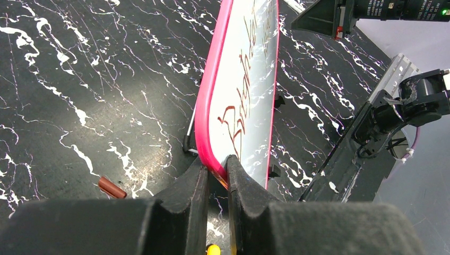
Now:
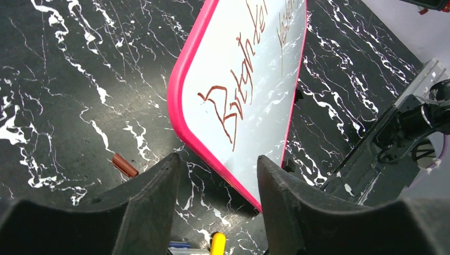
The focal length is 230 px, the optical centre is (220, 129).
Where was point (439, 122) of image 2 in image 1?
[409, 116]
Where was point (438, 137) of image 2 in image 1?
[410, 128]
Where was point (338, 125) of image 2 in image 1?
[318, 126]
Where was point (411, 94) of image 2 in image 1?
[383, 89]
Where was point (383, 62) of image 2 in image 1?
[355, 60]
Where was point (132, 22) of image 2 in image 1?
[106, 38]
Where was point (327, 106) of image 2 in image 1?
[306, 108]
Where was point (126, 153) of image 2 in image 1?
[112, 175]
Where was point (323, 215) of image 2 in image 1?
on the gripper
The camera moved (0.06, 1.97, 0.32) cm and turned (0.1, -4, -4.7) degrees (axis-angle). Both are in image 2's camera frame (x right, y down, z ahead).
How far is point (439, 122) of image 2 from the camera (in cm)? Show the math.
In image 1: (409, 116)
Lens distortion: small
With the camera's turn undone = (409, 116) rotated by (-0.1, 4, 4.7) degrees = (438, 133)
Disparity in y = 133 − 122 = 11 px
Pixels from centre = 133 − 129 = 4 px
Depth = (focal length × move down − pixels from centre × move ahead) ÷ disparity = (230 × 1.97 − 4 × 0.32) ÷ 11 = (453.1 − 1.28) ÷ 11 = 451.82 ÷ 11 = 41.1 cm
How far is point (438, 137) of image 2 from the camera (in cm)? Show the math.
In image 1: (410, 128)
Lens distortion: small
With the camera's turn undone = (410, 128) rotated by (-0.1, 4, 4.7) degrees = (438, 146)
Disparity in y = 146 − 137 = 9 px, too small to triangulate
Depth by eye ≈ 53.6 cm
